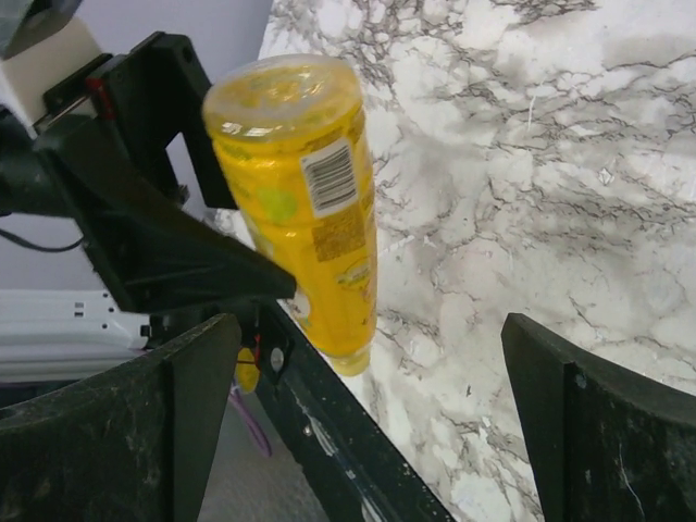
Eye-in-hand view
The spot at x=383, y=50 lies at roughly forty-nine centimetres from the camera.
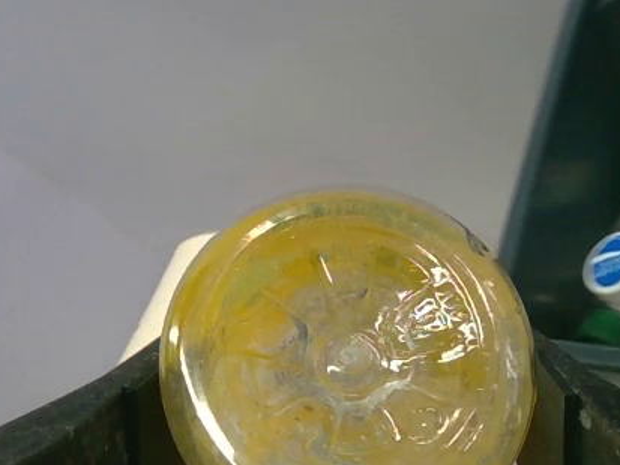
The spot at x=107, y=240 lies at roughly one hundred seven centimetres from the camera.
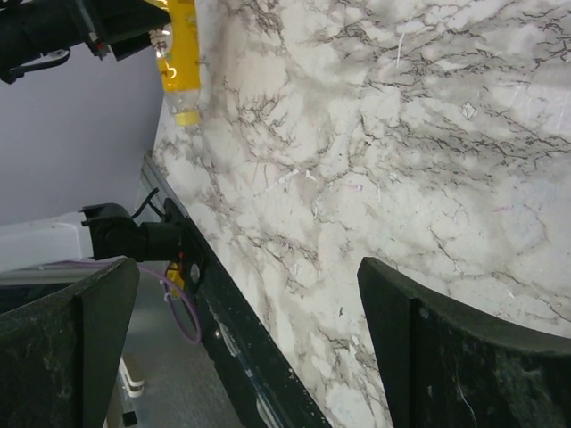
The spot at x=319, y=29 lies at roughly thirty-seven centimetres from the camera.
